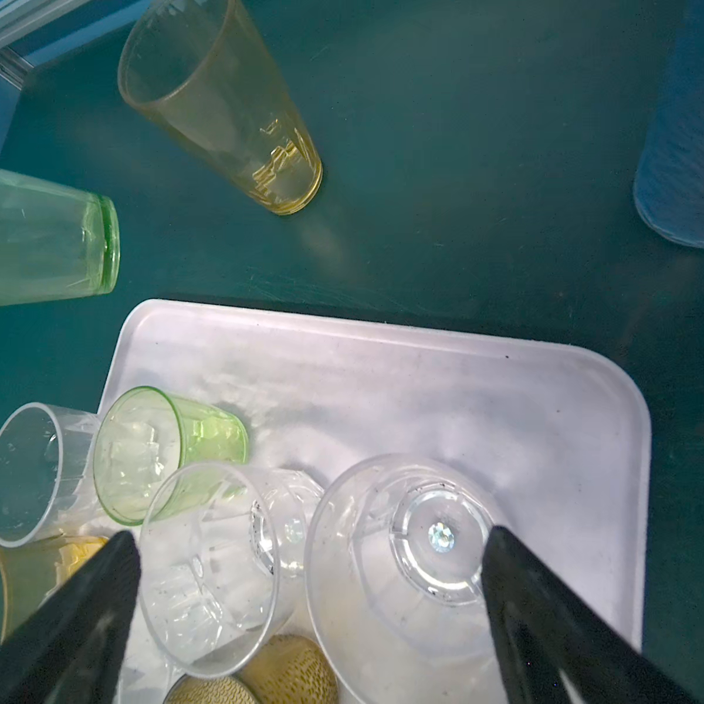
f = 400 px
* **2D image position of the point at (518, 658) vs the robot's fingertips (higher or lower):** Lower
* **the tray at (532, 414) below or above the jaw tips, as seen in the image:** Above
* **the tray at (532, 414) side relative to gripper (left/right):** Right
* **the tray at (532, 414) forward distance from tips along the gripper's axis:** 0.112 metres
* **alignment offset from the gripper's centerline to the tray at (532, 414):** 0.125 metres right and 0.044 metres down
